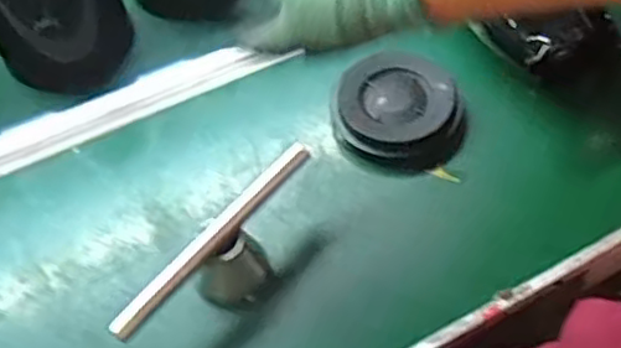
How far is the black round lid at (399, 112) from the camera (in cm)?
73.0
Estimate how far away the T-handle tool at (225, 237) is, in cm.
62.0
